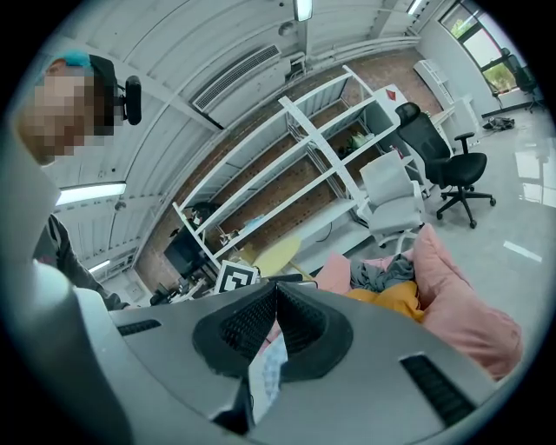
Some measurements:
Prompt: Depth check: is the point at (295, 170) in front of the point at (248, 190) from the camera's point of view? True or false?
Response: false

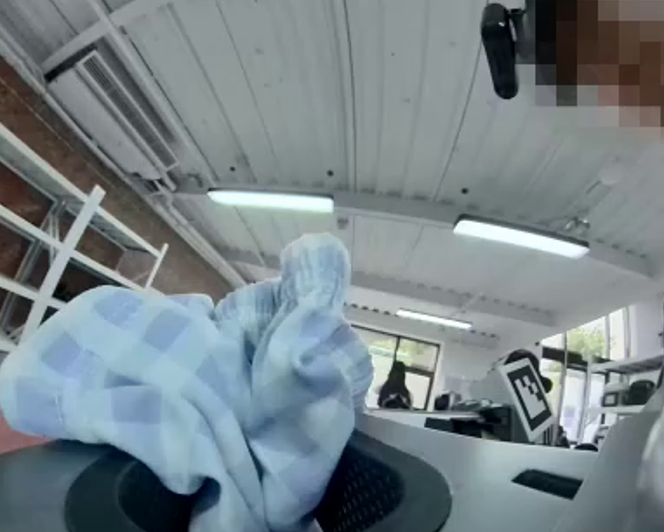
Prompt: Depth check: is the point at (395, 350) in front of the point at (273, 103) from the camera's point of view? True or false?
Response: false

